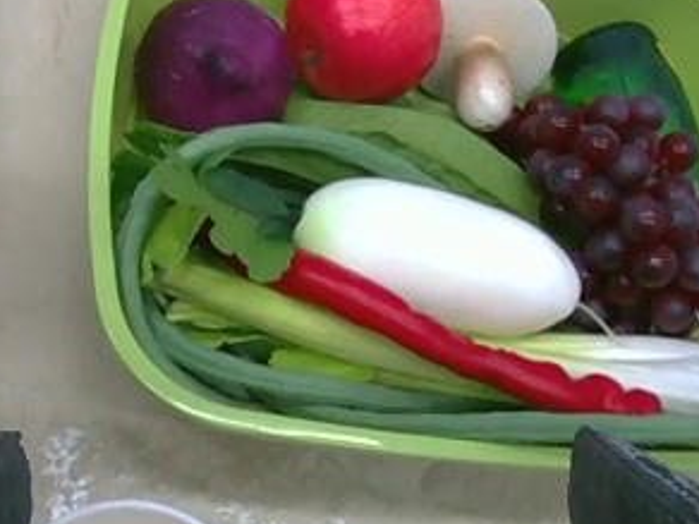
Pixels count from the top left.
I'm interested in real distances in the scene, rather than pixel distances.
1. How far apart, point to point, are the spot at pixel (56, 309) and the spot at pixel (108, 281)?
Around 8.4 centimetres.
2. Camera distance of the spot at pixel (403, 348)?
Around 39.3 centimetres.
3. Judging from the image, how far is the spot at pixel (403, 348) from the spot at pixel (391, 448)?
Around 4.7 centimetres.
4. I want to know how far the spot at pixel (391, 448) is from the camera.
Around 36.3 centimetres.
5. How far from the camera would you say the spot at pixel (132, 178) is?
Around 39.9 centimetres.
6. What depth does the camera see the spot at pixel (369, 360) at?
Around 40.5 centimetres.
7. How far into the scene is the spot at pixel (108, 281), counting from the camera?
Around 35.7 centimetres.
8. Depth reading at the spot at pixel (56, 309)?
Around 42.8 centimetres.
